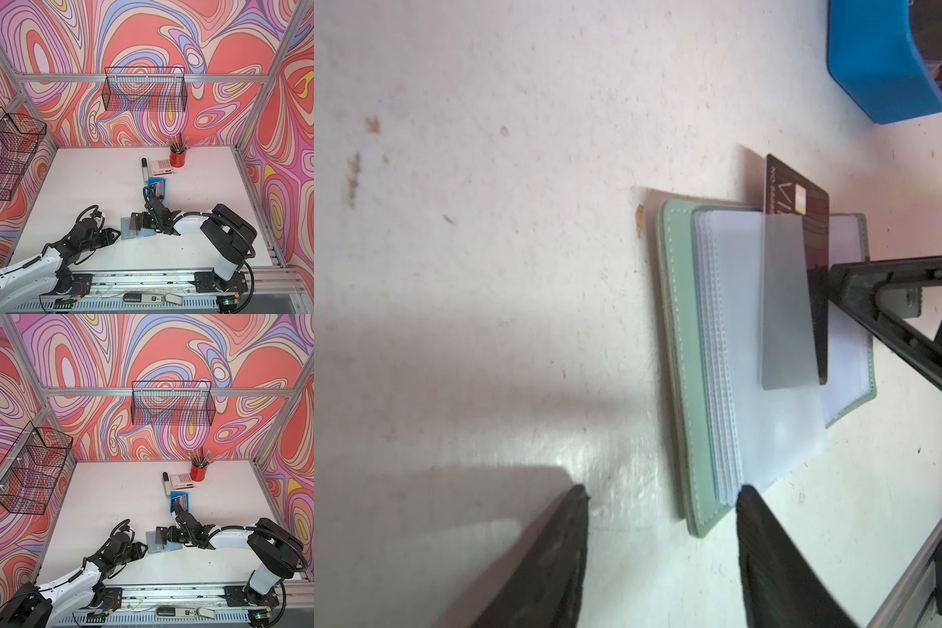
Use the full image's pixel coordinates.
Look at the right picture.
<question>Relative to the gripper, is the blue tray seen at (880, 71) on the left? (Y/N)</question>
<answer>N.</answer>
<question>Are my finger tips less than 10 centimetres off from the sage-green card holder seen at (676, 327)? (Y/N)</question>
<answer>Y.</answer>
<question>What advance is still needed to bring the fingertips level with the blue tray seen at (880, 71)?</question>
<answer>About 154 millimetres.</answer>
